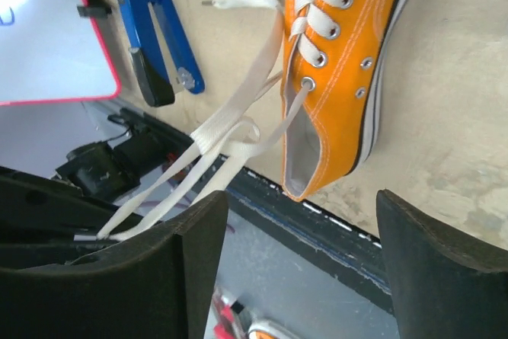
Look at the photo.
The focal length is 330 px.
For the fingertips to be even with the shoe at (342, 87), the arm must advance 72 mm.
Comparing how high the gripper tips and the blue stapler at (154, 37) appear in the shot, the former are lower.
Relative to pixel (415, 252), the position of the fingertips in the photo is higher.
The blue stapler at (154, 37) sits 277 mm from the gripper's fingertips.
